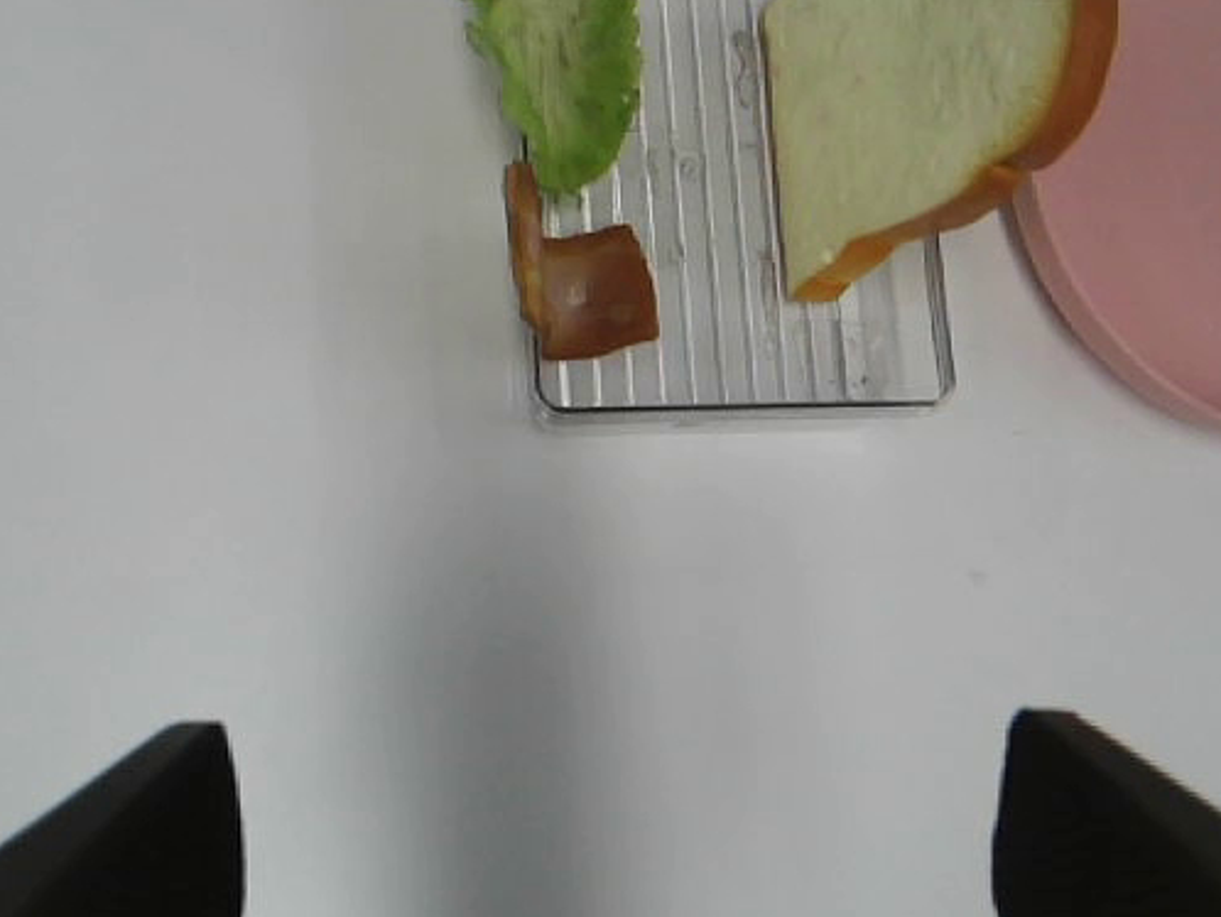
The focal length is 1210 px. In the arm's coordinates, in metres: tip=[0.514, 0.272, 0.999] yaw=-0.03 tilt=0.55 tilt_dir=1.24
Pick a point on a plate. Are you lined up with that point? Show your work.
Plate: pixel (1217, 231)
Spot straight below the gripper: (442, 712)
Offset right in the image ≈ 0.286 m
Offset up in the image ≈ 0.184 m
Image right, in the arm's axes = (cos(yaw), sin(yaw)) = (cos(-0.03), sin(-0.03)) = (1.000, -0.030)
Image up, in the arm's axes = (-sin(yaw), cos(yaw)) = (0.030, 1.000)
Move = offset right × image right + offset up × image up = 0.286 × (1.000, -0.030) + 0.184 × (0.030, 1.000) = (0.292, 0.175) m
New position = tip + move = (0.514, 0.272) + (0.292, 0.175) = (0.806, 0.447) m
Distance to move = √(0.292² + 0.175²) = 0.340 m
Lined up (within 0.02 m)? 0.340 ≥ 0.02, so no
